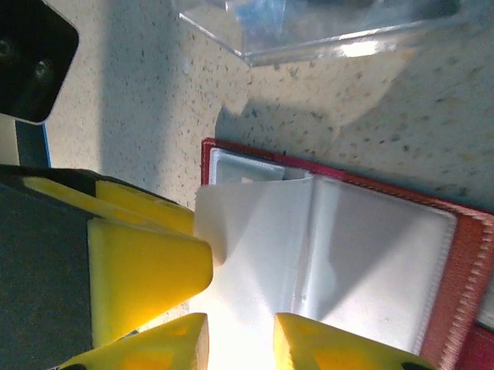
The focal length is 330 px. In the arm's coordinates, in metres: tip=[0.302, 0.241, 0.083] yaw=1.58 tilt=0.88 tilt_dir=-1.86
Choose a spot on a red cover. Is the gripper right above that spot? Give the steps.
Red cover: at (474, 251)
Where the gripper would land: (365, 265)
Gap right in the picture ≈ 0.036 m
Gap up in the picture ≈ 0.015 m
Picture right, in the arm's axes = (cos(yaw), sin(yaw)) = (cos(1.58), sin(1.58)) = (-0.009, 1.000)
Picture up, in the arm's axes = (-sin(yaw), cos(yaw)) = (-1.000, -0.009)
Move = gap right × picture right + gap up × picture up = 0.036 × (-0.009, 1.000) + 0.015 × (-1.000, -0.009) = (-0.015, 0.036) m
Target = tip + move = (0.302, 0.241) + (-0.015, 0.036) = (0.287, 0.277) m
Distance to move = √((-0.015)² + 0.036²) = 0.039 m
Lined up (within 0.02 m)? 0.039 ≥ 0.02, so no
